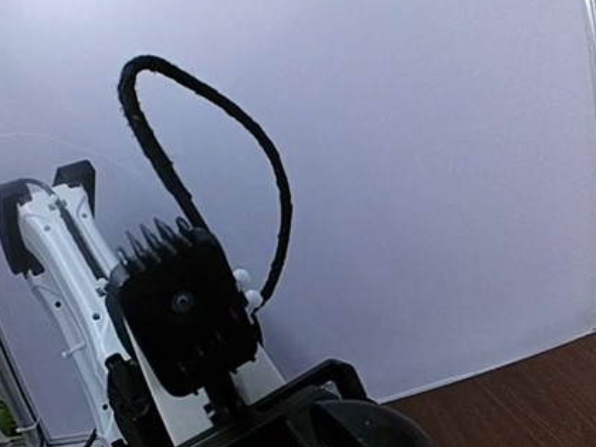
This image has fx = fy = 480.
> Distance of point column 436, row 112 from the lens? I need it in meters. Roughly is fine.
Around 0.65 m
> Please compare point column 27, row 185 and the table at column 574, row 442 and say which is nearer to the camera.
Point column 27, row 185
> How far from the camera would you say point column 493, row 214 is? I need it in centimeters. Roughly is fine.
Around 70 cm
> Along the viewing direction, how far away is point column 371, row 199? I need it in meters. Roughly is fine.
Around 0.66 m
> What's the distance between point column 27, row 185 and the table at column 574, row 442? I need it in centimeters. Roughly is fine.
Around 65 cm
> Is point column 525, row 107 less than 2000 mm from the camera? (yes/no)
Yes
